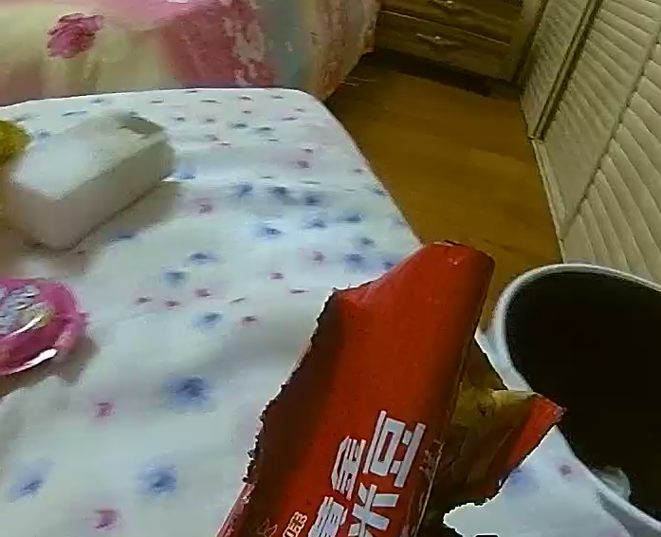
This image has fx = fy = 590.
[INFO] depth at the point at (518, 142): 185.9 cm
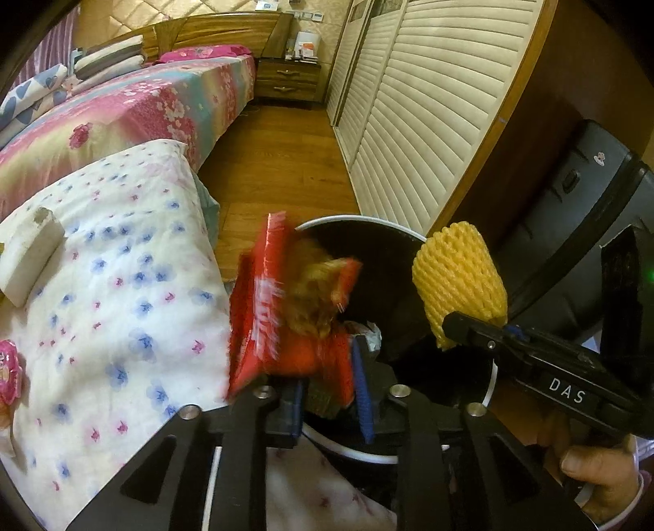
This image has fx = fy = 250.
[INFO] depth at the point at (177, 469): 4.3 cm
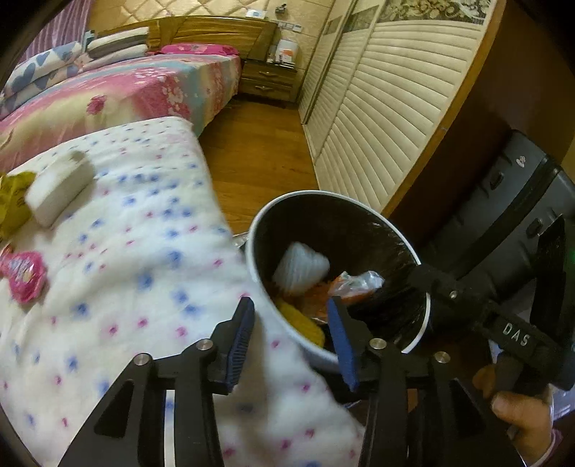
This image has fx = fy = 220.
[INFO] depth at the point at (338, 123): 105.6 cm
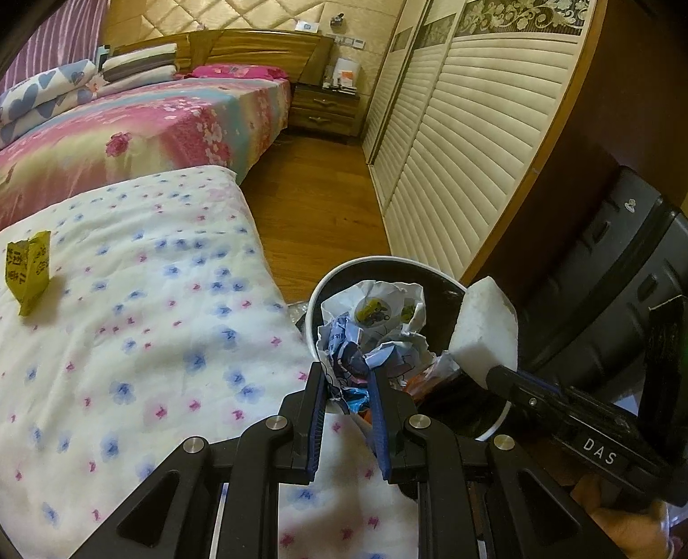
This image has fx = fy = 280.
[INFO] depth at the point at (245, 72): 139.6 cm
